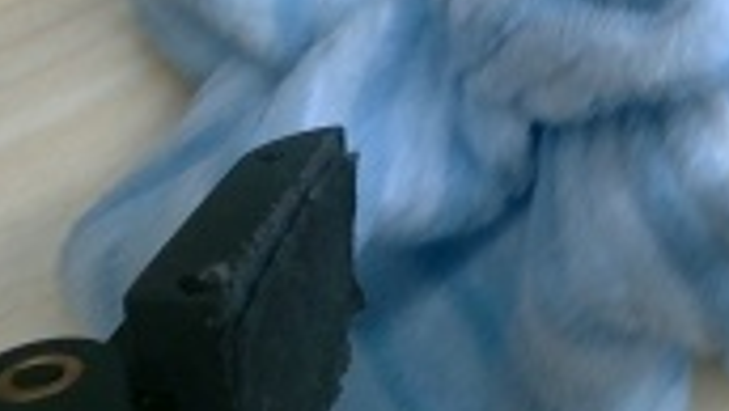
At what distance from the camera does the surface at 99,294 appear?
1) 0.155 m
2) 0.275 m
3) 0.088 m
1

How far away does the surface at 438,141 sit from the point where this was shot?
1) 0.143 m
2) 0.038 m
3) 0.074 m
1

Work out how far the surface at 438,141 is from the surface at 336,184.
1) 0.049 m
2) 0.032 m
1

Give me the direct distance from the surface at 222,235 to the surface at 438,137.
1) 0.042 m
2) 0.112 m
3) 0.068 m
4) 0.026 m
3

